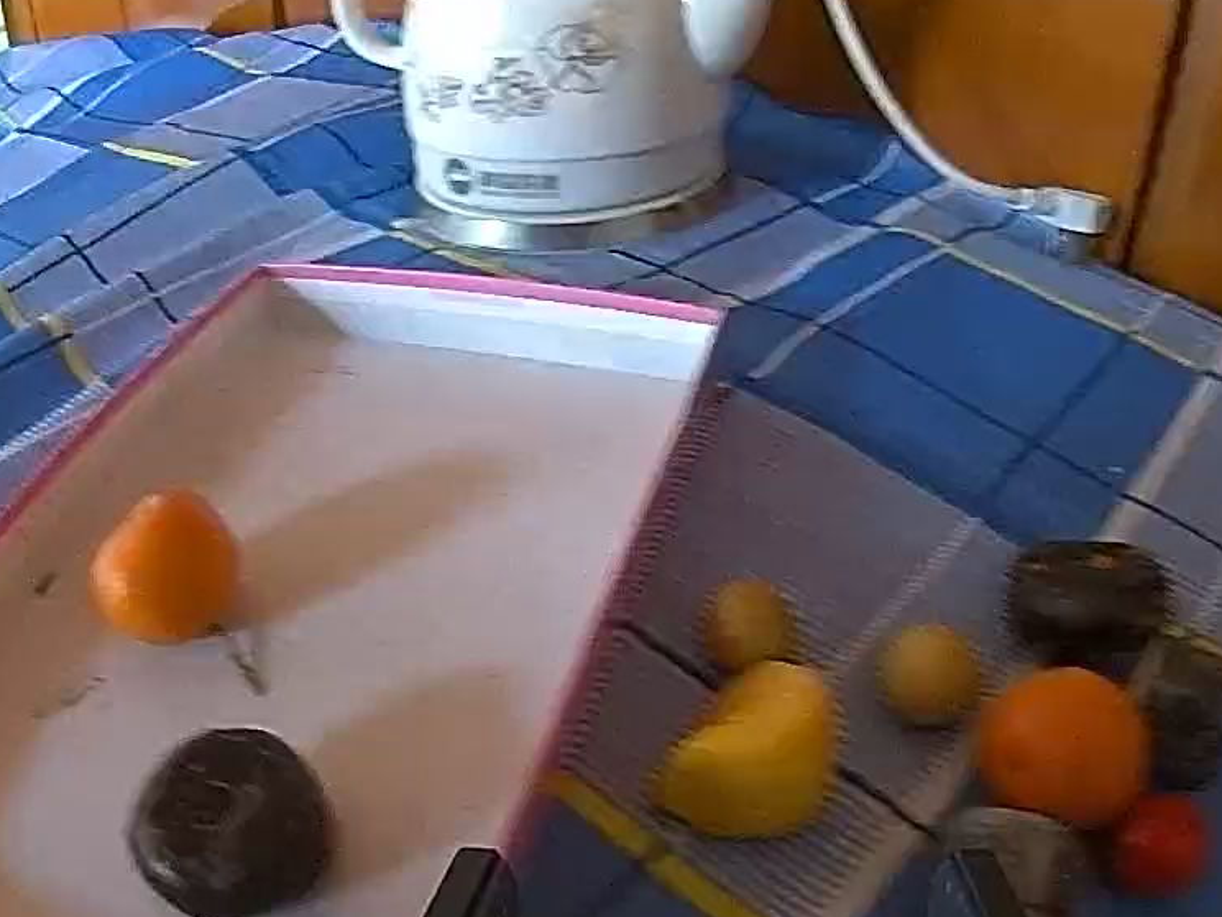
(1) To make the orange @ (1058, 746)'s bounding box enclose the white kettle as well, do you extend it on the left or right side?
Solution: left
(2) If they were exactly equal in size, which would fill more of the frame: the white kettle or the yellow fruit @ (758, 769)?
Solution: the yellow fruit
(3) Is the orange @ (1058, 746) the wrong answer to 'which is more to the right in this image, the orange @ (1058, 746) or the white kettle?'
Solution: no
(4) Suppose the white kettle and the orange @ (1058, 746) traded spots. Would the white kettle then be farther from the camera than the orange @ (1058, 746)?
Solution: no
